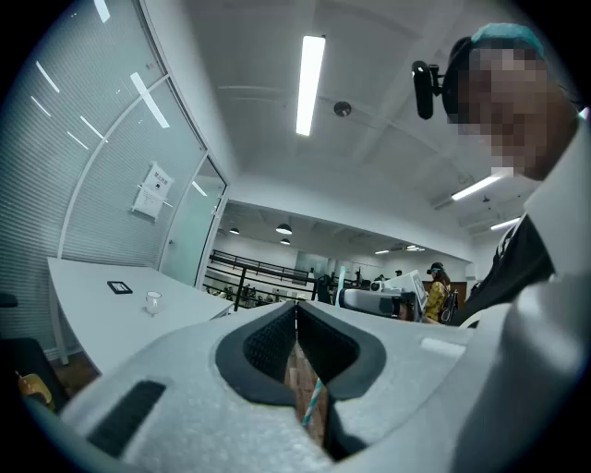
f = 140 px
Assess if the spot at (342, 256) is at a larger distance from the camera than the spot at (392, 162). yes
depth of the spot at (274, 238)
No need to be exact. Write numbers in words. four hundred fifty-one centimetres
distance camera the spot at (401, 174)
No need to be exact. Write numbers in words. two hundred eighty-one centimetres
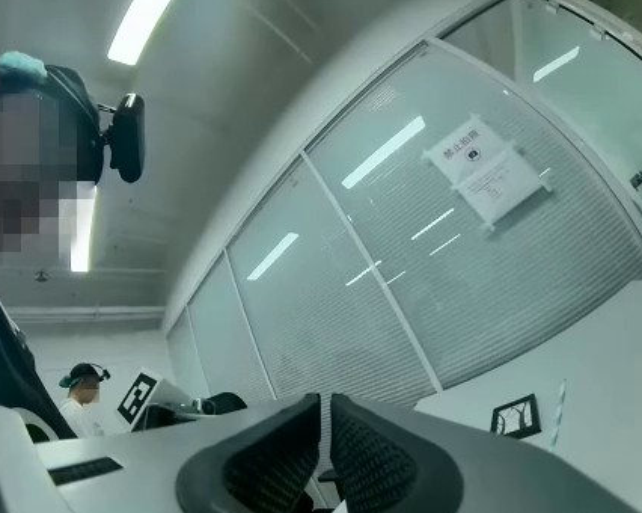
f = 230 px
Assess if the spot at (155, 122) is at a larger distance from the camera than the spot at (409, 157). yes
depth of the spot at (168, 219)
No need to be exact. Write numbers in words. two hundred seventy-six centimetres
distance camera the spot at (412, 184)
No need to be exact. Write numbers in words. one hundred eight centimetres
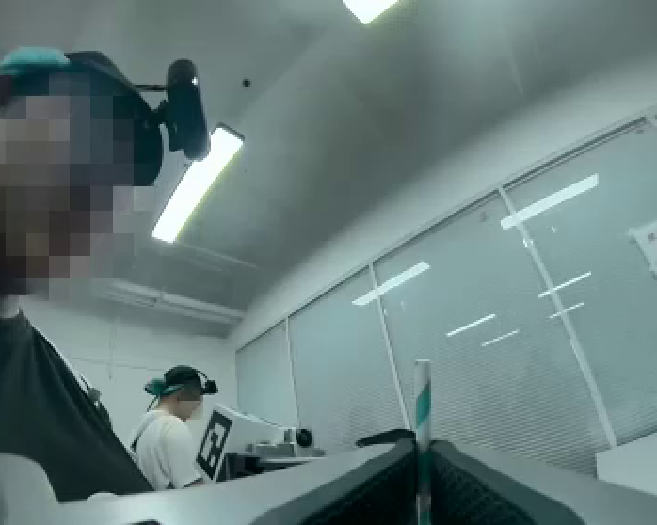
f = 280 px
Assess if the spot at (601, 426) is at a larger distance from the camera than the spot at (575, 194). no
depth of the spot at (607, 413)
No need to be exact. Write numbers in words. seventy-nine centimetres
distance camera the spot at (471, 106)
No need to be exact. Write numbers in words. two hundred four centimetres
